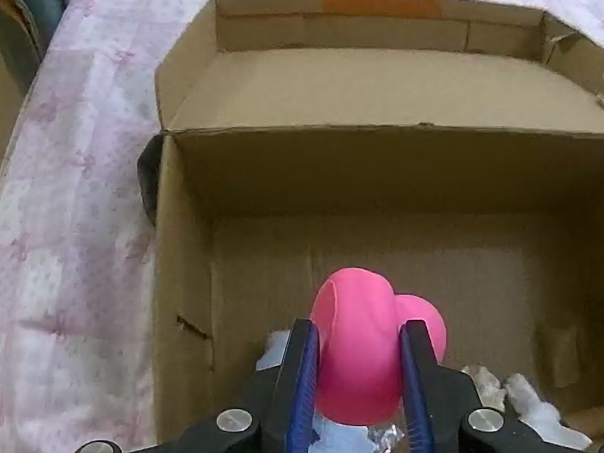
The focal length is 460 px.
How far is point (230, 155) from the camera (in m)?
0.225
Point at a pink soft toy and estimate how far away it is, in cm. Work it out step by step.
Position in the image: (356, 312)
Endpoints: (328, 419), (396, 295)
Size in the image = √((396 - 328)² + (419 - 295)²) = 141 px
Real size ≈ 4.0 cm
Depth = focal length · real size / size in the image = 460 · 4.0 / 141 = 13.0 cm
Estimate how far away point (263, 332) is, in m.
0.272
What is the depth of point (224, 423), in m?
0.081
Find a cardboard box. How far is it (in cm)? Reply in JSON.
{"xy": [464, 151], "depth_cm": 24.1}
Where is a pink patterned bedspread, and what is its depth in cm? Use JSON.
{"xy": [63, 358], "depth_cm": 25.1}
